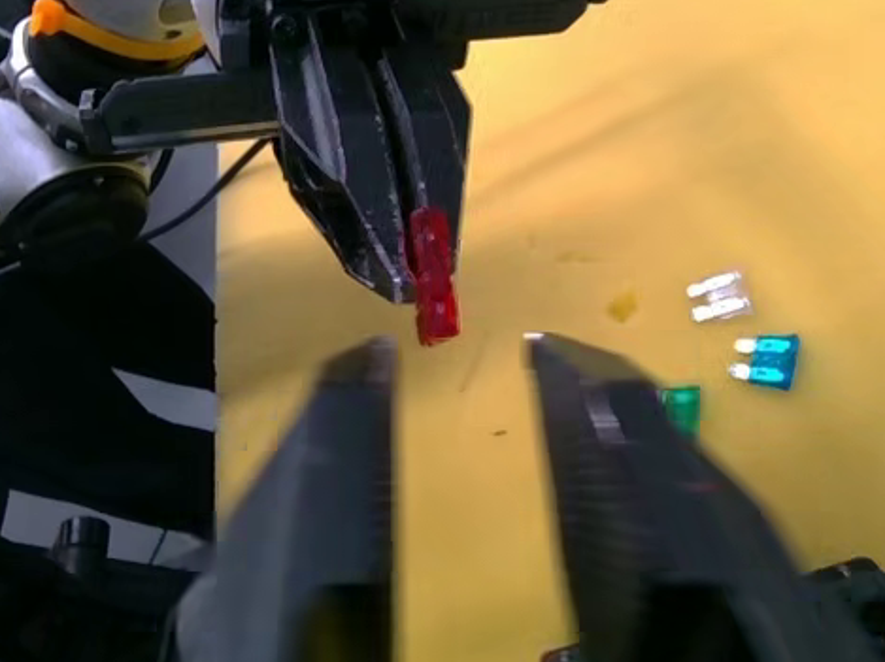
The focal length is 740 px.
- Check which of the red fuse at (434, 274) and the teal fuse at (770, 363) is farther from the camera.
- the teal fuse
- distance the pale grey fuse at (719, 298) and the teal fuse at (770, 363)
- 3.3 cm
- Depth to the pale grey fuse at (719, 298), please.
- 25.5 cm
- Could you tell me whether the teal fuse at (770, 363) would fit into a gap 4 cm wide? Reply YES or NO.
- YES
